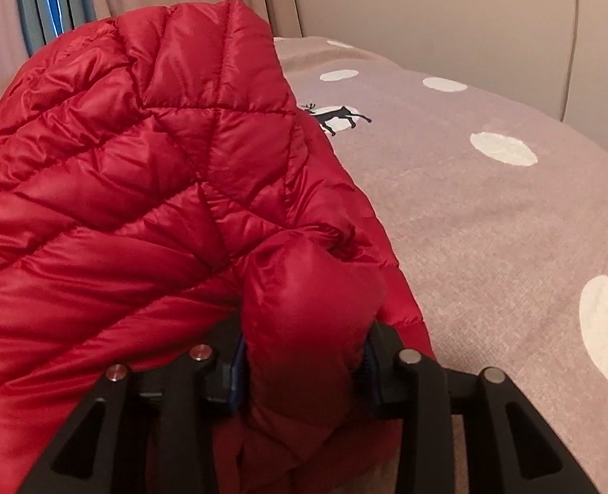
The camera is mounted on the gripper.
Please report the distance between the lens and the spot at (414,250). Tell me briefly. Approximately 16.0 centimetres.
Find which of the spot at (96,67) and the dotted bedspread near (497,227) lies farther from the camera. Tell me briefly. The dotted bedspread near (497,227) lies farther out.
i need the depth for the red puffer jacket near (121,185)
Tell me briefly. Approximately 9.0 centimetres.
